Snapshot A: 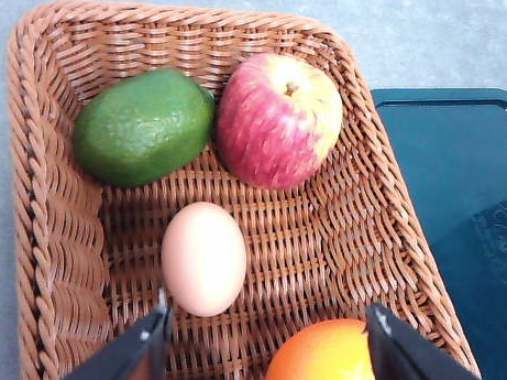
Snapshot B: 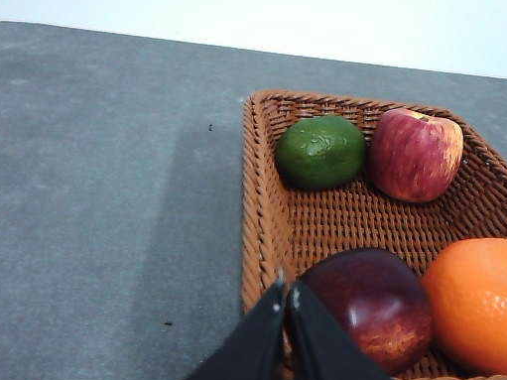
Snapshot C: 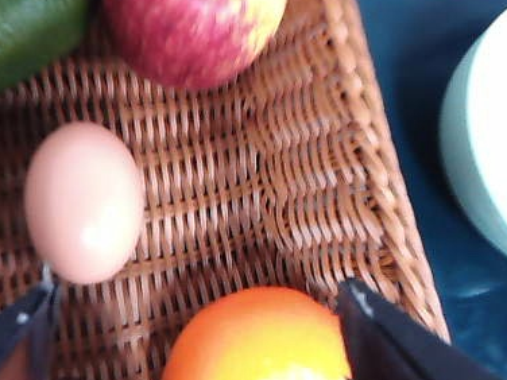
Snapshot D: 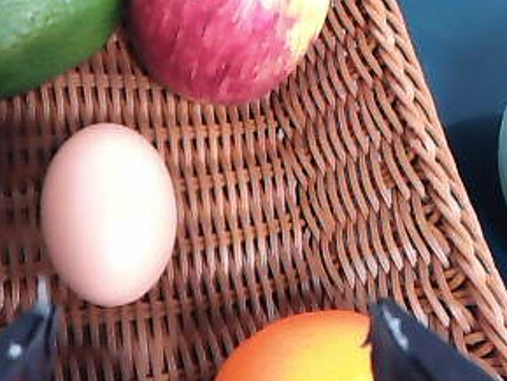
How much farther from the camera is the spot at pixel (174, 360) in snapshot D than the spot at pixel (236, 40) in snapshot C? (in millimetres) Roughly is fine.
55 mm.
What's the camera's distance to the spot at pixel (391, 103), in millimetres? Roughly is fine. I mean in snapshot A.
391 mm.
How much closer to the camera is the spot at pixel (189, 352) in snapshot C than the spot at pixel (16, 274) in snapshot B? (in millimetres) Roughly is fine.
68 mm.
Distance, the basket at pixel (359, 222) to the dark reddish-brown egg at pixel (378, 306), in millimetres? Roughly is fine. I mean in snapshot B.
148 mm.
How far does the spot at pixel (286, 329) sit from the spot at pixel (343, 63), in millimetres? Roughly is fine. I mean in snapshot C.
103 mm.
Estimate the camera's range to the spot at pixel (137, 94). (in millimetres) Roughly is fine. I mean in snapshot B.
521 mm.
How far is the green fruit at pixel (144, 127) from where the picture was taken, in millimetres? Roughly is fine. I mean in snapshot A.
254 mm.
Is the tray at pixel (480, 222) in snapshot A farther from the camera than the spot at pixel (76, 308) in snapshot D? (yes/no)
Yes.
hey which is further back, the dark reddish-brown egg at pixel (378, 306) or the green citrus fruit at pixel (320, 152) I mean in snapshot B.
The green citrus fruit.
